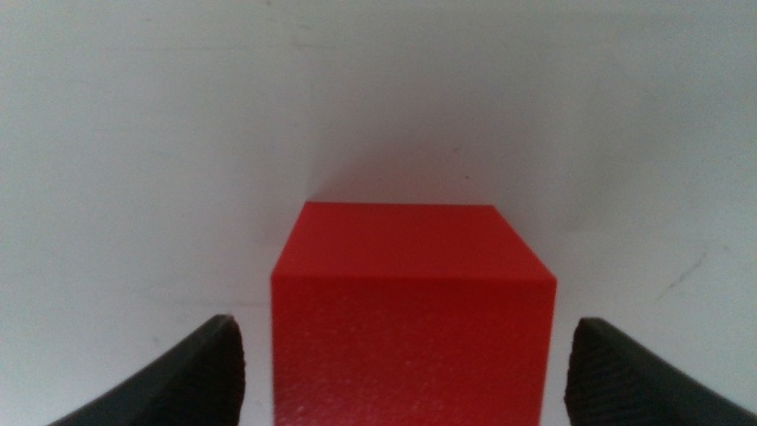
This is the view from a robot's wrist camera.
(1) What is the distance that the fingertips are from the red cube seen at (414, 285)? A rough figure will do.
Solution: Looks like 4 centimeters.
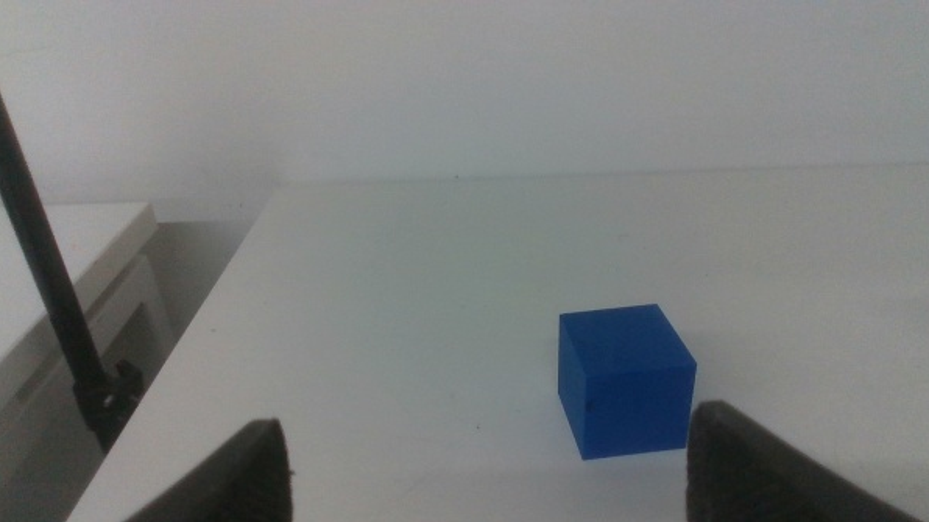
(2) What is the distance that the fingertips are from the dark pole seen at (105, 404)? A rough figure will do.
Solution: Looks like 45 centimeters.
